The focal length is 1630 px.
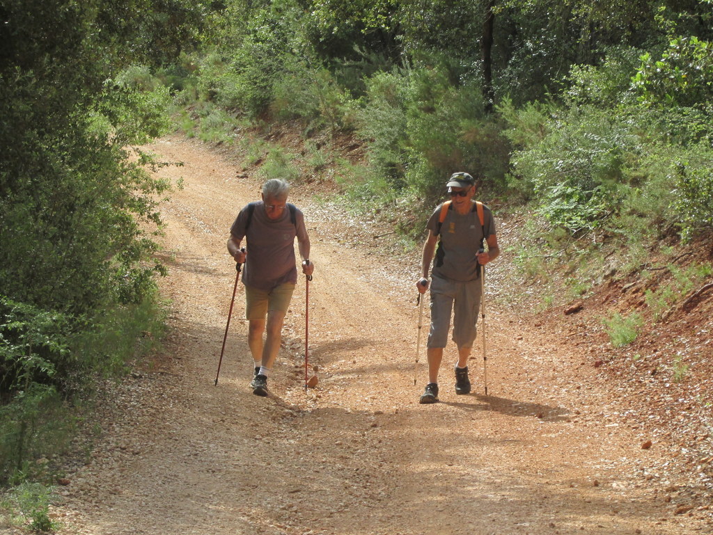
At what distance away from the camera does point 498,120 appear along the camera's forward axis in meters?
35.1

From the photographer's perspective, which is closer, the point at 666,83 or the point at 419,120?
the point at 666,83

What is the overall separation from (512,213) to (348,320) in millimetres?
8401

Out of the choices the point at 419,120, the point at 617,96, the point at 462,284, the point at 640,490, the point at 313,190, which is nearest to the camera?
the point at 640,490

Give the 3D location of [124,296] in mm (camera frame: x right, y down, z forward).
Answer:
(-2934, 371, 20719)

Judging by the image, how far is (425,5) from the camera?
36.7 metres

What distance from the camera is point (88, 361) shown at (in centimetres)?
1365

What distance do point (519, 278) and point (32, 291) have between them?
14.0 meters

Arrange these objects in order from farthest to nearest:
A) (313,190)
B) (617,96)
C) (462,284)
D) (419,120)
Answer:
(313,190), (419,120), (617,96), (462,284)

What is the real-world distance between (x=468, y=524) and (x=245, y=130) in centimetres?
4988

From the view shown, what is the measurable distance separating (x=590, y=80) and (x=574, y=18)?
2.48 m

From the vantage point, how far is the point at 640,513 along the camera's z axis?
34.1ft

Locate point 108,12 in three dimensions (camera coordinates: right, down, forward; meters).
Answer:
(-3.19, -3.29, 21.02)

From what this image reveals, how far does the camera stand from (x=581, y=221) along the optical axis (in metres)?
26.2

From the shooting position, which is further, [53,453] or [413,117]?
[413,117]

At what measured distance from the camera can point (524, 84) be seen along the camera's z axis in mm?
37250

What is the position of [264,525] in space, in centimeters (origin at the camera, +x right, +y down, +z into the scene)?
(-57, 161, 1019)

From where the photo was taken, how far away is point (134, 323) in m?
19.2

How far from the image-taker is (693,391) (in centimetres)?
1509

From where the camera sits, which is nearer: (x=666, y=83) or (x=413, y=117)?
(x=666, y=83)

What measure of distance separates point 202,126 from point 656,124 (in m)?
38.9

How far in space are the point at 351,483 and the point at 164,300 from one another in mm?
12561

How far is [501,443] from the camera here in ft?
43.7
